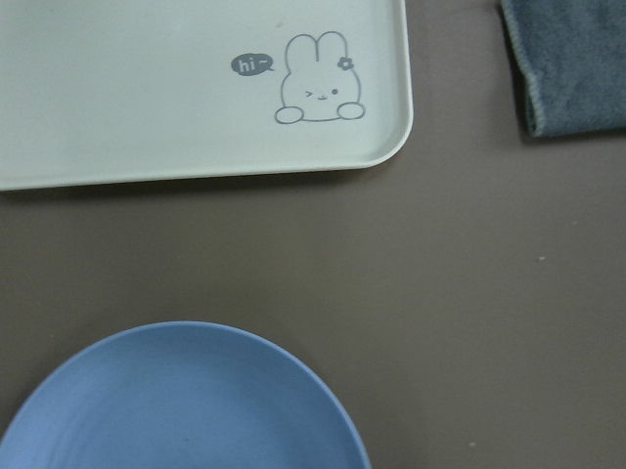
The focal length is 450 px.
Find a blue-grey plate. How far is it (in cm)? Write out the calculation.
Position in the image: (166, 395)
Opposite edges: (32, 395), (333, 395)
Apparent span = 333 − 32 = 301 px
Real span ≈ 17.2 cm
Distance = focal length × real span / apparent span = 450 × 17.2 / 301 = 25.7 cm
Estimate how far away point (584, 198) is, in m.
0.29
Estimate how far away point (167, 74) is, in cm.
30.9
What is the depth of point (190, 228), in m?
0.30
